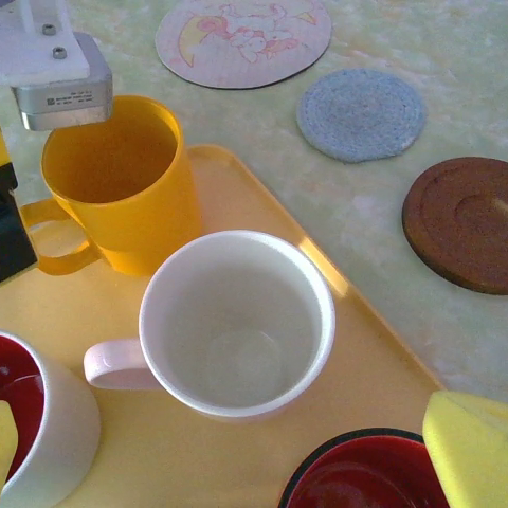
Horizontal direction for moving the white cup at <237, 322> to the brown coaster at <475, 211>? (left/right)
right
From the camera's view, is my hand to the left of the grey coaster at <360, 115>?
yes
I'm trying to figure out which is farther from the gripper's fingertips, the yellow tray at <164, 455> or the yellow cup at <118, 174>. Which is it?
yellow cup
